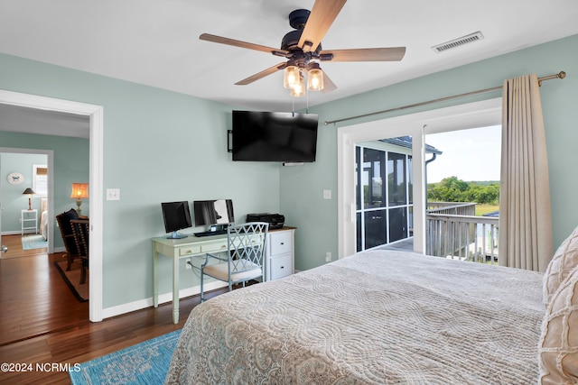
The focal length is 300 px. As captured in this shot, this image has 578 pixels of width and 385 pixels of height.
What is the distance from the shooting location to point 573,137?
2.25 m

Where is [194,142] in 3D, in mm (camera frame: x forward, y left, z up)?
(3646, 1130, 595)

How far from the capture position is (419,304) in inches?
52.5

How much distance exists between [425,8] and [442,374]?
2007 mm

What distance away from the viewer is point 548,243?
7.31ft

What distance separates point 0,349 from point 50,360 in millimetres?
523

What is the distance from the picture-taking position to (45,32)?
217 cm

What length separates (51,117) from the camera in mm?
4590

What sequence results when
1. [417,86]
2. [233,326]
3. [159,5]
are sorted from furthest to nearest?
1. [417,86]
2. [159,5]
3. [233,326]

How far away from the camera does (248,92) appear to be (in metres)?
3.51

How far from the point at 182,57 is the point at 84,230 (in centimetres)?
290

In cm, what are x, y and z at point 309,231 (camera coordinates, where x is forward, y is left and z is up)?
(413, -28, -53)

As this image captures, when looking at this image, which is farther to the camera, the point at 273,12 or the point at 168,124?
the point at 168,124

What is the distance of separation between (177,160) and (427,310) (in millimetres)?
3027

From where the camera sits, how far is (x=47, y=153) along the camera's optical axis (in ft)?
20.1

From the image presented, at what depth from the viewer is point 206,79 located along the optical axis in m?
3.09

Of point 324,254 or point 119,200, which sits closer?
point 119,200

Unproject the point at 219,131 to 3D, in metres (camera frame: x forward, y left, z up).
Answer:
(3.88, 0.88, 0.78)

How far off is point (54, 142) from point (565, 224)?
7970 mm

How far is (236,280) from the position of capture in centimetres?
299

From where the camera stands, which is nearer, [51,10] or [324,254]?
[51,10]

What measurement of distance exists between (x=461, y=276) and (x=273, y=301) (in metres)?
1.13

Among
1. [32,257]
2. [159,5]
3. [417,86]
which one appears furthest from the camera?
[32,257]
